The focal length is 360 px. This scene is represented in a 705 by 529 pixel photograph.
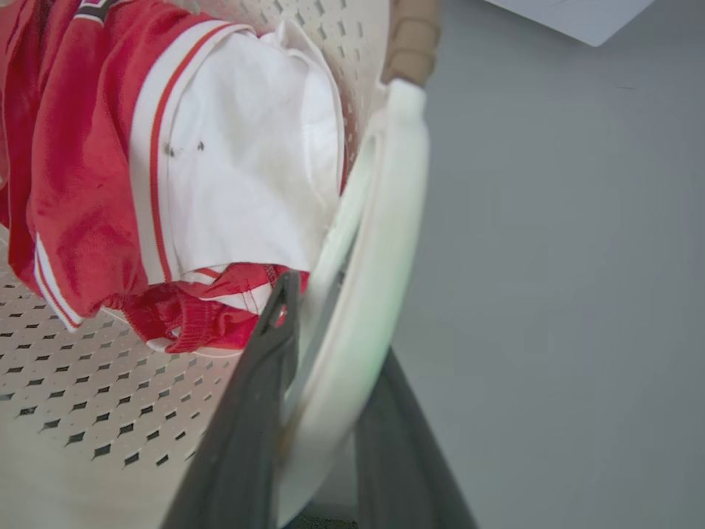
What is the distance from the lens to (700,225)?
0.417 m

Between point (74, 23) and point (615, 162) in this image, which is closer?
point (74, 23)

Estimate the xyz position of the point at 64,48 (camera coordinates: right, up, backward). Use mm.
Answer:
(-130, 99, -145)

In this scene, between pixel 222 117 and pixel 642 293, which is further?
pixel 642 293

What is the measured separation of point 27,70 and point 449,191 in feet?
1.155

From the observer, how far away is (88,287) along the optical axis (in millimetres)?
138

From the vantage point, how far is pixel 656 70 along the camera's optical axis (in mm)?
417

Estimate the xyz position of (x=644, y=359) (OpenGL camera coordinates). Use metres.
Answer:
(0.293, -0.096, -0.389)

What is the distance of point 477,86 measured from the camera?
0.417 m

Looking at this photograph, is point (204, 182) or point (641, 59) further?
point (641, 59)

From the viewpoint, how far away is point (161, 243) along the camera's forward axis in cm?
15.9

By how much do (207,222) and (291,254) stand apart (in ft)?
0.140

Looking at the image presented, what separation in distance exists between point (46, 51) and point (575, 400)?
46.6 cm

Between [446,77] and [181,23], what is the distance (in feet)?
1.082

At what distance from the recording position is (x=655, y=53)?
416mm

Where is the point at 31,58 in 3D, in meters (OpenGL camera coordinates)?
(-0.157, 0.102, -0.154)

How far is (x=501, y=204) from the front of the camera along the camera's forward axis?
39.7cm

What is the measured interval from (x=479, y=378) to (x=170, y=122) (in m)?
0.321

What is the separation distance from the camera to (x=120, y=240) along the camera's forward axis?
149 mm

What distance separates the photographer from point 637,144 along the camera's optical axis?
0.418 meters

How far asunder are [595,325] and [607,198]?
14.3cm
